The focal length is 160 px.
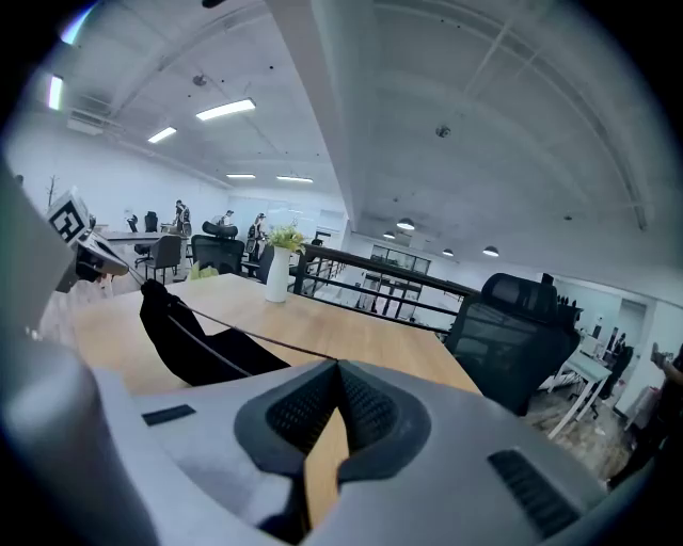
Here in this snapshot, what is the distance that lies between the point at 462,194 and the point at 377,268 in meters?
4.132

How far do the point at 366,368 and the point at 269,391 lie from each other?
2.29 inches

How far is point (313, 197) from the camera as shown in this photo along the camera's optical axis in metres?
5.100

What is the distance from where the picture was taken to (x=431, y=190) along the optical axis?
3.608 metres

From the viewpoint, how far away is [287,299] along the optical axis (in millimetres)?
731

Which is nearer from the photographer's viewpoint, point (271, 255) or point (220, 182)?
point (271, 255)

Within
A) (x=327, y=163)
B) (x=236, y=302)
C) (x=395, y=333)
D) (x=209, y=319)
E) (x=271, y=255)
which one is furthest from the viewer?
(x=327, y=163)

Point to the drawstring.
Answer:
[267,339]

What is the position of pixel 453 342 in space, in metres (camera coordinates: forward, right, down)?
(0.662, 0.545, 0.307)

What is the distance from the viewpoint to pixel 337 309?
769mm

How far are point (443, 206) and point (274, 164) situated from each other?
5.330 metres

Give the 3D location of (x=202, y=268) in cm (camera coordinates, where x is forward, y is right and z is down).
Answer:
(117.7, -123.5, -10.4)

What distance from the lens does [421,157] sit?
8.671 feet

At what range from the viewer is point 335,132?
125.6cm

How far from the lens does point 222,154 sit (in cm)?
355.2

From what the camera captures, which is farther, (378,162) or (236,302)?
(378,162)

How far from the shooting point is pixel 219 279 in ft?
2.342

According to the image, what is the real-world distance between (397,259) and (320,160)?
4.765 meters

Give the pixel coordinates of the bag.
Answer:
(196, 347)
